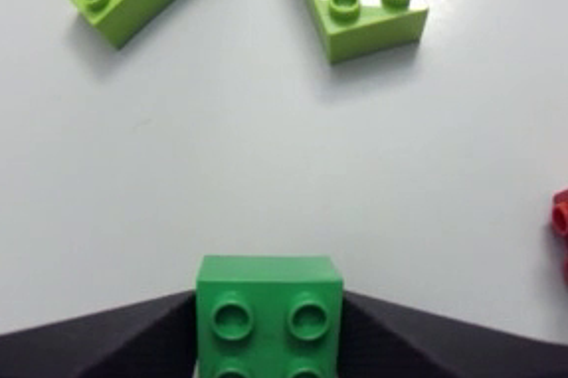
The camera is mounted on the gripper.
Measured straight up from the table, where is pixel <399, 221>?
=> about 0.0 cm
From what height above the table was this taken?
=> about 12.8 cm
